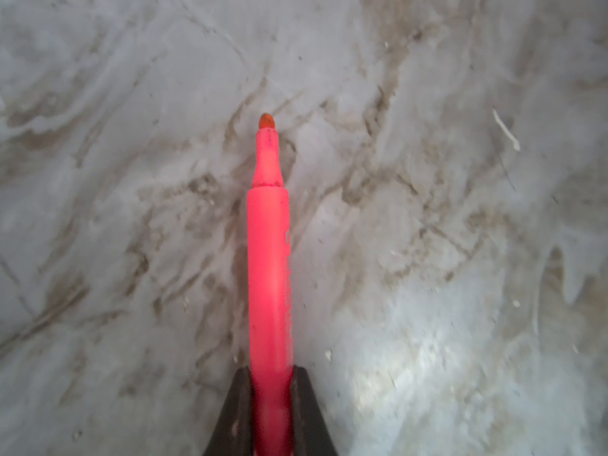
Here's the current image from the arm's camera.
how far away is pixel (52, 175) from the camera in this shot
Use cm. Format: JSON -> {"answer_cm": 9.5}
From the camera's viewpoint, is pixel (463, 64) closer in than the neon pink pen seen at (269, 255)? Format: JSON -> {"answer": false}
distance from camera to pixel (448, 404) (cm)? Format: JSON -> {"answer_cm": 10.4}
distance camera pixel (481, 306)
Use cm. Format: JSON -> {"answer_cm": 10.9}
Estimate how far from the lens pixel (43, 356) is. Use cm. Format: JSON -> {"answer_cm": 8.9}
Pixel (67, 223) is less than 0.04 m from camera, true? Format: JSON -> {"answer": false}
